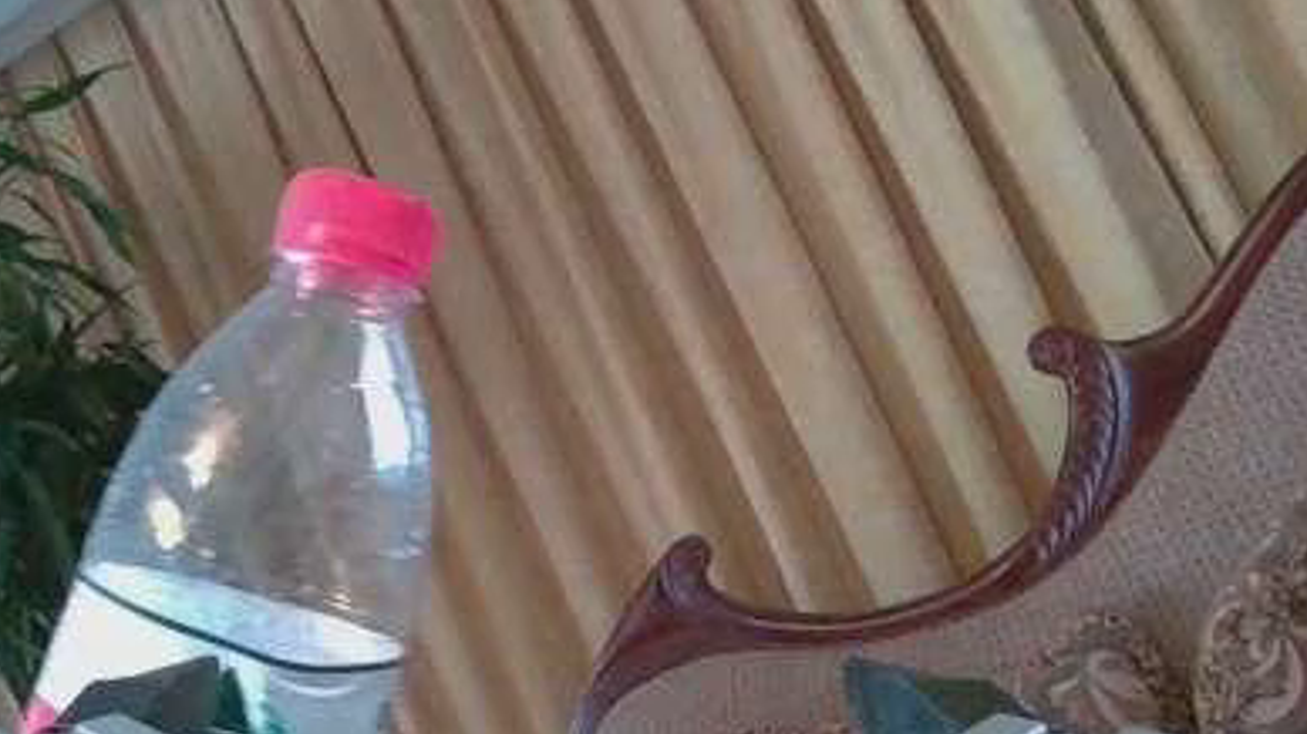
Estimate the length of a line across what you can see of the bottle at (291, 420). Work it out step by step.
Real size ≈ 9.7 cm
Edge pixels: (223, 672), (359, 175)
Size in pixels = √((359 − 223)² + (672 − 175)²) = 515 px
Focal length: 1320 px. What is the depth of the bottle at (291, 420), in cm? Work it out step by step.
Depth = focal length × real size ÷ size in pixels = 1320 × 9.7 ÷ 515 = 24.9 cm
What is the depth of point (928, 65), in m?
2.128
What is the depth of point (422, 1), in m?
2.514
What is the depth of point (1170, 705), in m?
1.439
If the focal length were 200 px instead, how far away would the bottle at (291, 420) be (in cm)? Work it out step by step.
Depth = focal length × real size ÷ size in pixels = 200 × 9.7 ÷ 515 = 3.8 cm
